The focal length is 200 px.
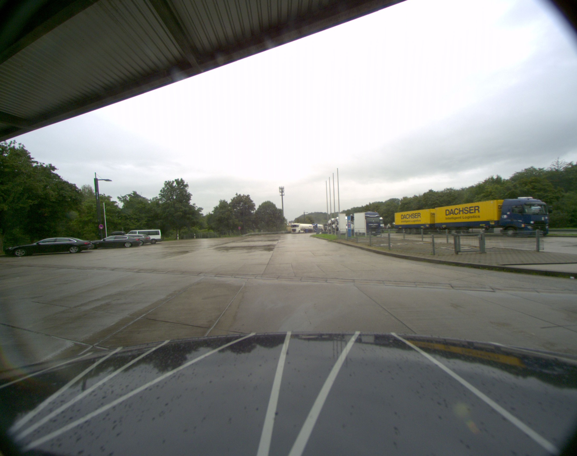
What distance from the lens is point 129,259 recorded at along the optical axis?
43.0 ft

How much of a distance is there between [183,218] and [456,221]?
48332 millimetres

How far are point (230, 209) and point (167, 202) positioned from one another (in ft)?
56.4

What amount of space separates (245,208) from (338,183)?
35912 millimetres

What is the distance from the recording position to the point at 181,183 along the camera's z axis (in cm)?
4453

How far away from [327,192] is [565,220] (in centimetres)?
3503

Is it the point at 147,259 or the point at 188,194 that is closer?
the point at 147,259

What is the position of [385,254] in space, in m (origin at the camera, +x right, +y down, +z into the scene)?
(5.05, 1.30, 10.68)

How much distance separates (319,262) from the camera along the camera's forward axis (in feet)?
31.4

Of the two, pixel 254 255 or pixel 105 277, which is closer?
pixel 105 277

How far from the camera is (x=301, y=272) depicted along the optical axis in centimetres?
763

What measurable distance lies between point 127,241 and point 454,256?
28677 mm

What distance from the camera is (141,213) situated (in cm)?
3987

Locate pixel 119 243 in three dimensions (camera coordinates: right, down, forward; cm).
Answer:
(-1848, 139, 2198)

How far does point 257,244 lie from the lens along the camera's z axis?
22.7m

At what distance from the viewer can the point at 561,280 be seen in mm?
5352

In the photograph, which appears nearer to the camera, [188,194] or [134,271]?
[134,271]

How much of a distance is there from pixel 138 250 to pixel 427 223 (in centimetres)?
3729

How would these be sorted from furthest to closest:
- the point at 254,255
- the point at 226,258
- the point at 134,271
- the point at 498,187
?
the point at 498,187 → the point at 254,255 → the point at 226,258 → the point at 134,271

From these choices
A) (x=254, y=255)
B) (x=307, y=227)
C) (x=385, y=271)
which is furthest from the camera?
(x=307, y=227)

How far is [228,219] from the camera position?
5569 centimetres

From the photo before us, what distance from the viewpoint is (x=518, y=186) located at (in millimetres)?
34903

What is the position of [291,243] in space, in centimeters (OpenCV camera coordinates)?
(14, 143, 2156)
